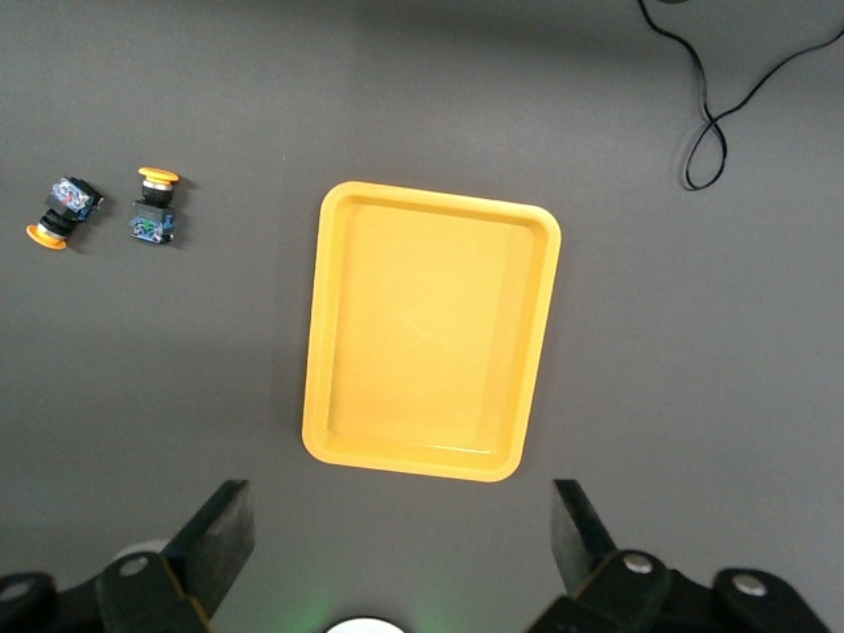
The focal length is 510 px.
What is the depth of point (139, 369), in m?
0.624
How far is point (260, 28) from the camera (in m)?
0.542
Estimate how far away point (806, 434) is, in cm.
64.1
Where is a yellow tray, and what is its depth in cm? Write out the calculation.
Location: (431, 282)
Opposite edges: (410, 473), (444, 194)
Apparent size = sqrt((444 - 410)^2 + (473 - 194)^2) = 281 px
Real size: about 33.3 cm
Distance from the camera = focal length * real size / apparent size = 510 * 33.3 / 281 = 60.4 cm
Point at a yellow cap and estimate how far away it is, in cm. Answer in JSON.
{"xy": [153, 174], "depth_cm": 54.4}
